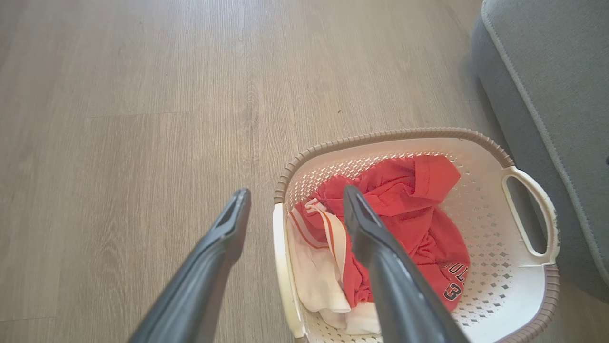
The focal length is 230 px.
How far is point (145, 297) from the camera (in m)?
0.319
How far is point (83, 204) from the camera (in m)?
0.355
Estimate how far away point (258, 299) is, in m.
0.335
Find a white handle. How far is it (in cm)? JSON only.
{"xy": [512, 172], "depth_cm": 26.9}
